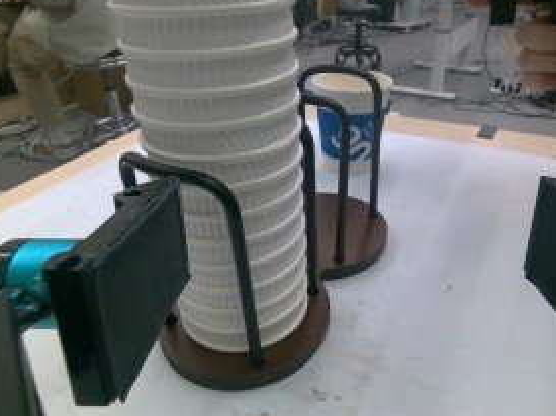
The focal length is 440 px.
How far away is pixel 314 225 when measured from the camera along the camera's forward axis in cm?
26.0

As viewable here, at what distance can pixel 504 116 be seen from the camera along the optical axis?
2353mm

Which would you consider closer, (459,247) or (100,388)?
(100,388)

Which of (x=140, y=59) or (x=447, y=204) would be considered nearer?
(x=140, y=59)

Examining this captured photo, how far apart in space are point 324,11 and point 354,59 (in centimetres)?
85.2

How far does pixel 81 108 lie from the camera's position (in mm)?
2623

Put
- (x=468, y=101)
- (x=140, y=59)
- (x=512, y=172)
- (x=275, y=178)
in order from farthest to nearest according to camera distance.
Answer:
(x=468, y=101) > (x=512, y=172) > (x=275, y=178) > (x=140, y=59)

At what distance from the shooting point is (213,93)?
17.4cm

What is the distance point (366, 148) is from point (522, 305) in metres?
0.199

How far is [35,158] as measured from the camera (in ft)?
6.790

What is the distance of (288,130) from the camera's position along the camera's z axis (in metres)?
0.201

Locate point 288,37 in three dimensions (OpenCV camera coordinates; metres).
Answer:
(0.005, -0.072, 0.183)

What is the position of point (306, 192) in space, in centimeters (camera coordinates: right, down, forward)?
(1.7, -0.9, 25.0)

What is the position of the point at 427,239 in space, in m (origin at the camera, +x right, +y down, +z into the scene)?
(0.123, 0.026, 0.350)

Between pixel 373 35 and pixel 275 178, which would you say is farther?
pixel 373 35

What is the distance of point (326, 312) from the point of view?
27.4 centimetres

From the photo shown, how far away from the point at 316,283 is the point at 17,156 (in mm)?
2191

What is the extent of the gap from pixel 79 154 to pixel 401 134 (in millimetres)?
1806

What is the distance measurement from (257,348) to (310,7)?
3.887 metres

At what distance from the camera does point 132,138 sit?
0.587 m

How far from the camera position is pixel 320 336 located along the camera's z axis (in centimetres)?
26.0

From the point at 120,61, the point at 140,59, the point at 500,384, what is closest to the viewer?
the point at 140,59

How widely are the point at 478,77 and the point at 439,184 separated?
3.015 meters
